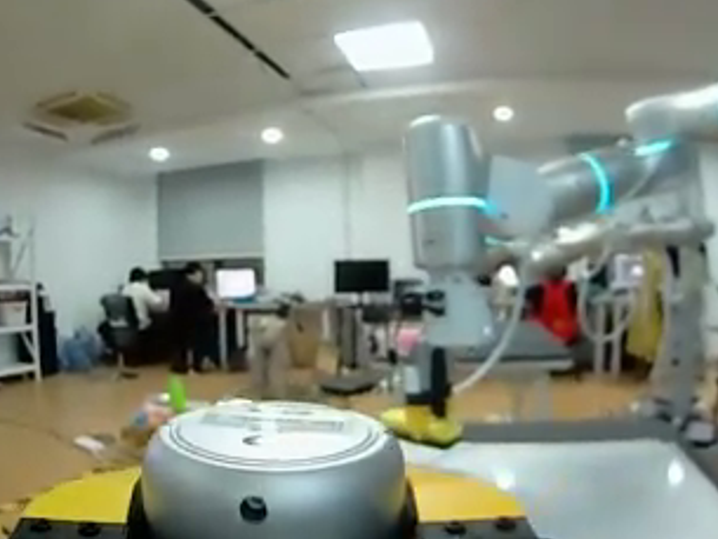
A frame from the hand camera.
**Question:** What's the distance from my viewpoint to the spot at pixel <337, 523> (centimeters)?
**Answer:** The spot at pixel <337, 523> sits about 7.3 cm away.

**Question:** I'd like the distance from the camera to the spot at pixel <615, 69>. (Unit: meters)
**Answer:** The depth is 3.486 m.

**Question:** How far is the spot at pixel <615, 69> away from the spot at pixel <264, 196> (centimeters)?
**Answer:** Roughly 376.6 cm.

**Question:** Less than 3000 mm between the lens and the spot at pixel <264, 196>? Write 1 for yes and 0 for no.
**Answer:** 0

